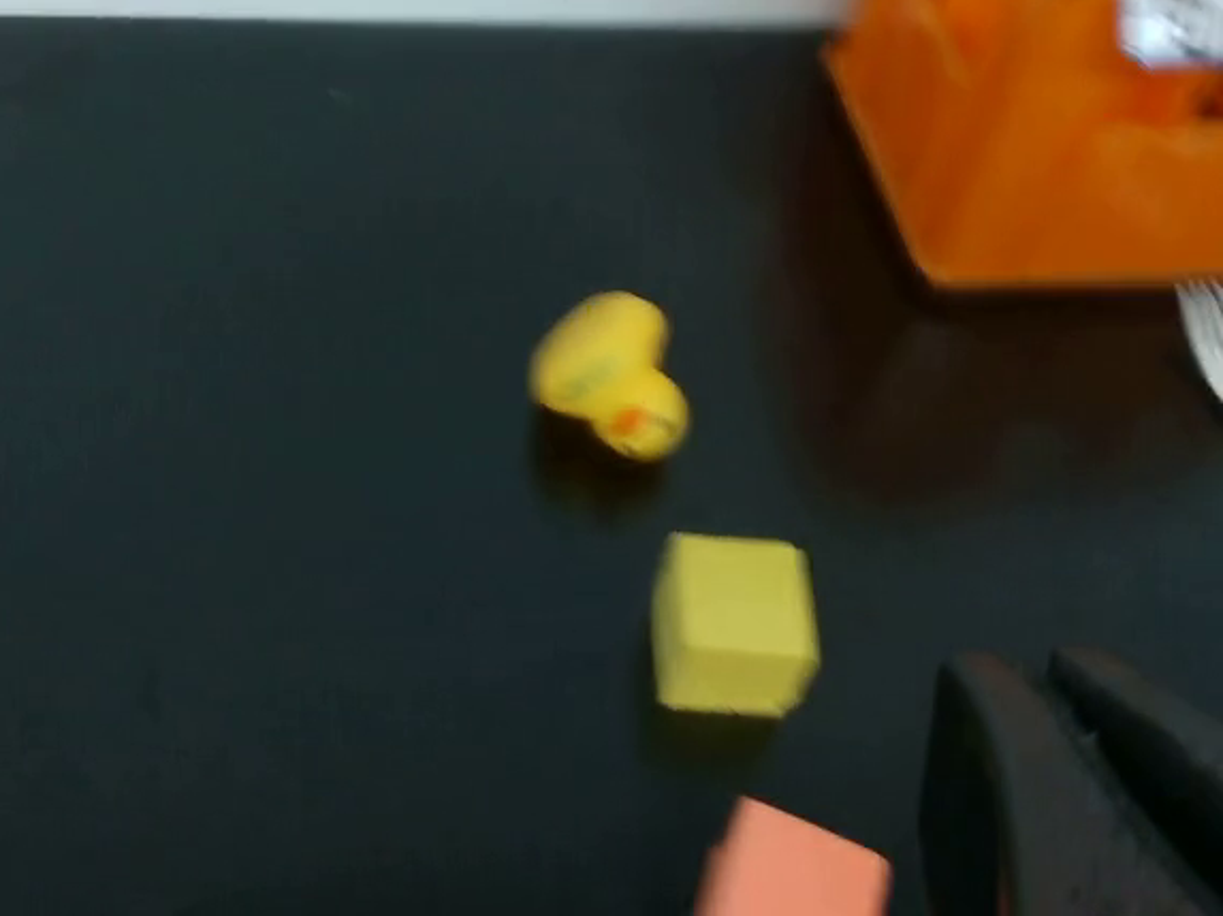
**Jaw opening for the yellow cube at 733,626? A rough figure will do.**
5 cm.

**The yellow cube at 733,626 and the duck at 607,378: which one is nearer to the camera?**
The yellow cube.

